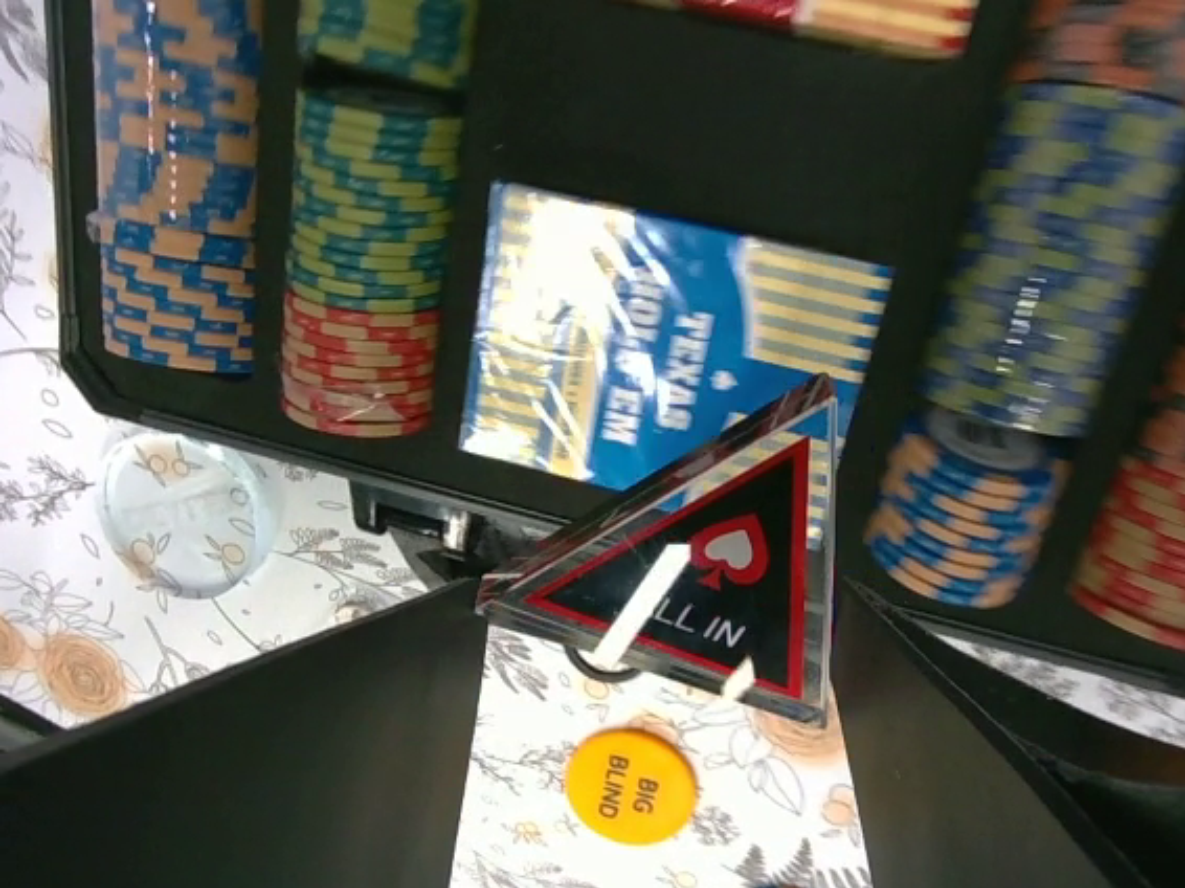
**Question:** If you measured from the camera, would the case located at (792, 141) or the triangular marker located at (746, 501) be closer? Answer in JSON.
**Answer:** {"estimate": "triangular marker"}

**Question:** I need the width of the orange BIG BLIND button. I need it in centimeters. Answer in JSON.
**Answer:** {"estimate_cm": 4.8}

**Question:** what depth is the orange BIG BLIND button at
I need it in centimeters. Answer in JSON.
**Answer:** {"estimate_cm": 29.9}

